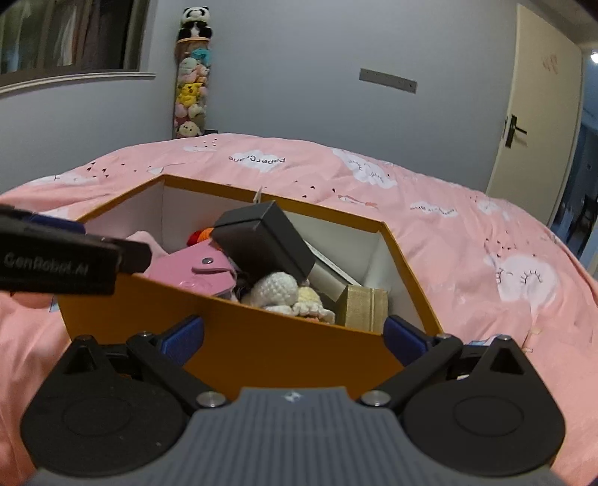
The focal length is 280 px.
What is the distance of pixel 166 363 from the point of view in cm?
6.9

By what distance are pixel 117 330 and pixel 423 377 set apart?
0.197 meters

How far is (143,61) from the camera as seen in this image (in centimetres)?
144.1

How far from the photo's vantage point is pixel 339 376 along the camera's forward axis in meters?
0.176

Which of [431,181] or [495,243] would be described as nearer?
[495,243]

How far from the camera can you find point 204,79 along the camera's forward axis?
5.944 feet

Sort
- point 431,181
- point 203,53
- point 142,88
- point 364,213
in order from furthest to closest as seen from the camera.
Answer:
point 203,53 > point 142,88 > point 431,181 > point 364,213

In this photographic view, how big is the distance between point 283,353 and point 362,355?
51 mm

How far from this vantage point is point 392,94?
5.669 feet

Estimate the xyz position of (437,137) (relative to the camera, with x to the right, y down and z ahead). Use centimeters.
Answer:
(107.4, -84.7, 177.2)

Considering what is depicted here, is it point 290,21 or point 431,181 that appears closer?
point 431,181

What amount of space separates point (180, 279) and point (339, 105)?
2026mm

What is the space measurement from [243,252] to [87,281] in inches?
5.85

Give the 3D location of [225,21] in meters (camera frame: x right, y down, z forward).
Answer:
(-0.548, -1.829, 1.620)

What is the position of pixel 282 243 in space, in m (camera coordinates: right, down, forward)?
(-0.009, -0.006, 0.217)

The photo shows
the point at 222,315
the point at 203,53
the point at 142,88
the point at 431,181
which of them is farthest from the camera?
the point at 203,53

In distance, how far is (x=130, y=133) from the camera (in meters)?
1.544

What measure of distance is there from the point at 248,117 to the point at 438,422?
2289 millimetres

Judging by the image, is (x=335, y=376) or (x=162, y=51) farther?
(x=162, y=51)

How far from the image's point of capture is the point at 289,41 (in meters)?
1.669

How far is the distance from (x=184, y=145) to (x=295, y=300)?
3.127 feet

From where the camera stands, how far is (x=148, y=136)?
1742 mm

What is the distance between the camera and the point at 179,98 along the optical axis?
1823 millimetres
